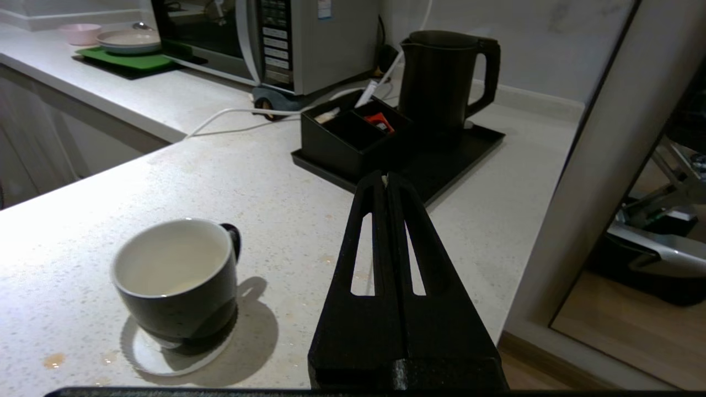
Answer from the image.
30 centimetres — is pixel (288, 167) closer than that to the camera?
no

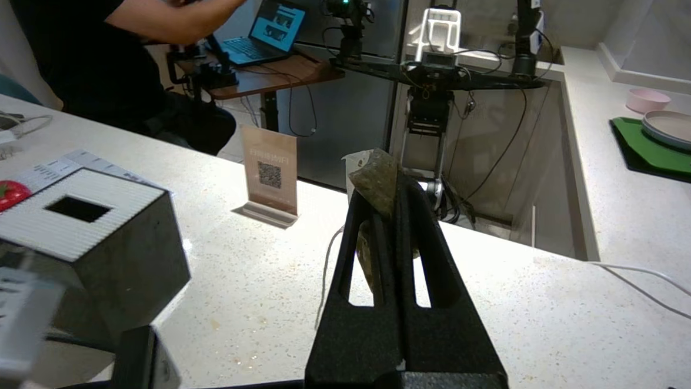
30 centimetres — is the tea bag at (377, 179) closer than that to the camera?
yes

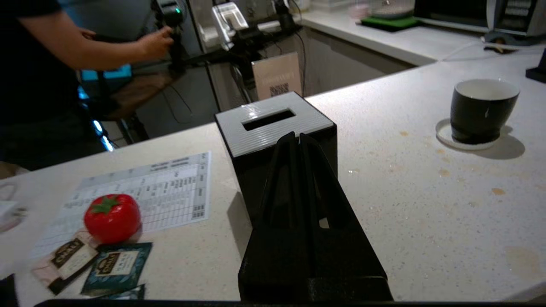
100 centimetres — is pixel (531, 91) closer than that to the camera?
yes

